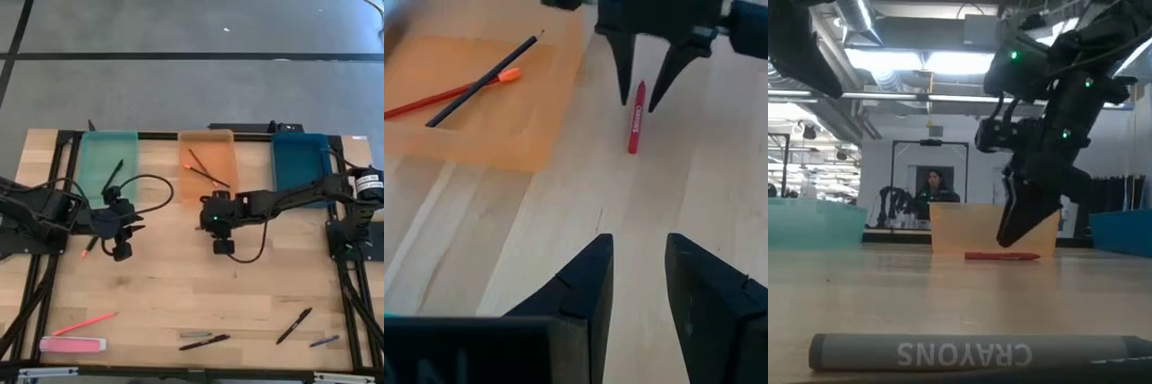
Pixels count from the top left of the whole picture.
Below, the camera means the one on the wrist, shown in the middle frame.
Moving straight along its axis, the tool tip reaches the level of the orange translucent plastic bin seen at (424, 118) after 28.1cm.
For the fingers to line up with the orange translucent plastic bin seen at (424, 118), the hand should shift 21.0cm to the left.
